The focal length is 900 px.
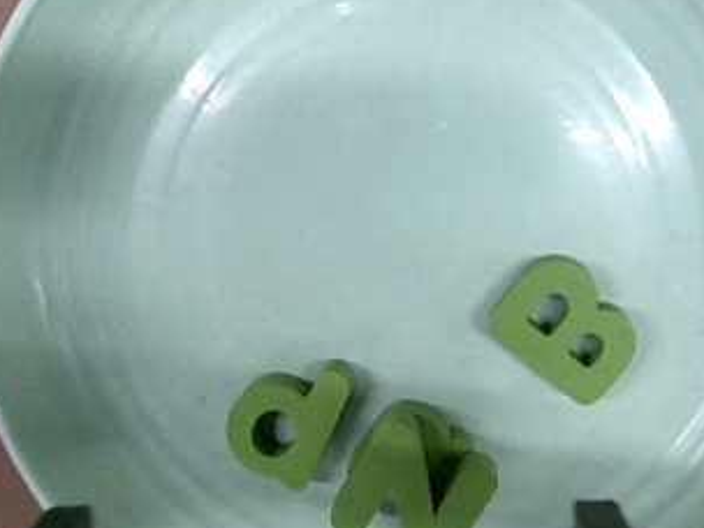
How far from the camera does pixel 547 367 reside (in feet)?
0.663

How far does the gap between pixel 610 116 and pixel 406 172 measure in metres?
0.048

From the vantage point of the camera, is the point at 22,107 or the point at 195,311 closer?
the point at 22,107

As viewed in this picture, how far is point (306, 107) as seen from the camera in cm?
21.0

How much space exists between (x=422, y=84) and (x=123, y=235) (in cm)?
8.0

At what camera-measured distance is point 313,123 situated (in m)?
0.210

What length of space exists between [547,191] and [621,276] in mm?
26

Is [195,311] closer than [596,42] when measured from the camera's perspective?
No

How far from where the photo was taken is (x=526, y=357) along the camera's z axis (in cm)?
20.3

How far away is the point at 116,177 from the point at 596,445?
0.130 m

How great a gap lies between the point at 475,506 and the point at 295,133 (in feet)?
0.312

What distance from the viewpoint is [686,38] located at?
188mm

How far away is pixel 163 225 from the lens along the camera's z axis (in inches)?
8.61

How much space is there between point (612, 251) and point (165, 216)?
106 millimetres

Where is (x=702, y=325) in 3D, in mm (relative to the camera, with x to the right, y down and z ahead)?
(80, 14, 201)

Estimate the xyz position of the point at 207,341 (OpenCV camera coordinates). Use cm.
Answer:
(-3.5, 1.9, 22.3)

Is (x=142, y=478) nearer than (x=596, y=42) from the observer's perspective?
No

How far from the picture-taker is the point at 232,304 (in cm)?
22.1

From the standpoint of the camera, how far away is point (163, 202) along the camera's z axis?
0.218 meters

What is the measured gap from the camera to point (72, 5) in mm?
196

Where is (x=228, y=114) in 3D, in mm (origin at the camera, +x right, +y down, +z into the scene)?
(-29, -36, 213)
